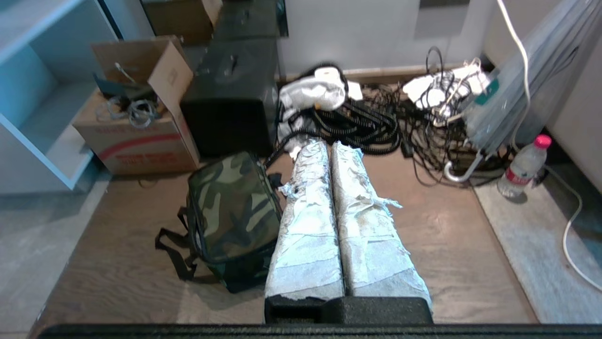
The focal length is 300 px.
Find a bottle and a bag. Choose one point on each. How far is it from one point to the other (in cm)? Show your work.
Bottle: pixel (529, 159), depth: about 75.3 cm
Bag: pixel (231, 212), depth: about 70.0 cm
Offset in the image plane: about 74.7 cm
Depth offset = 75.3 - 70.0 = 5.3 cm
Distance = sqrt(offset in the image plane^2 + depth offset^2) = sqrt(74.7^2 + 5.3^2) = 74.9 cm
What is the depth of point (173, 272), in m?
0.781
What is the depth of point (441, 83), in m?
1.118
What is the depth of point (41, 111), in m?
1.104
